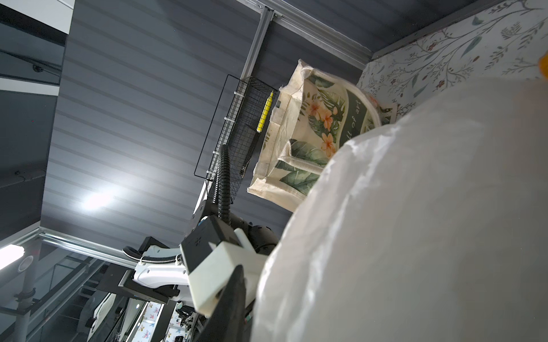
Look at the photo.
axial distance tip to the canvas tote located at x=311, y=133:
0.25m
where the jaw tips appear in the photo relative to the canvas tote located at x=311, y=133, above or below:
below
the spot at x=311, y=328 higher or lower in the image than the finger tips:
lower
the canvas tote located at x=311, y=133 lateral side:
right
